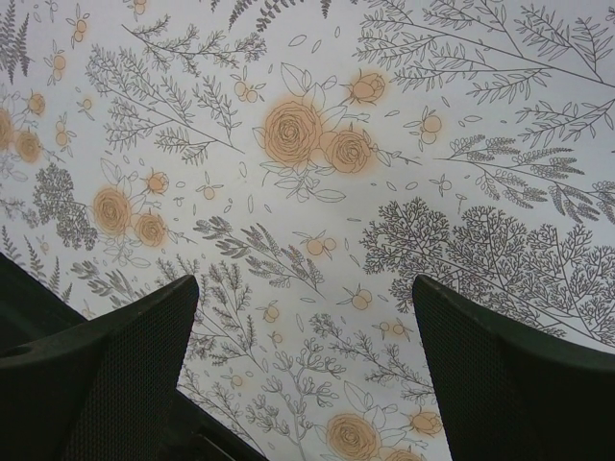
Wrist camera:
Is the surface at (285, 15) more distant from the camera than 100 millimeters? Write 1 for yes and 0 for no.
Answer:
1
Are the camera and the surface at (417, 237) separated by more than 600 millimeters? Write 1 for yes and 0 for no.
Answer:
0
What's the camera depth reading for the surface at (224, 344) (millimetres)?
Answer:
The depth is 296 millimeters.
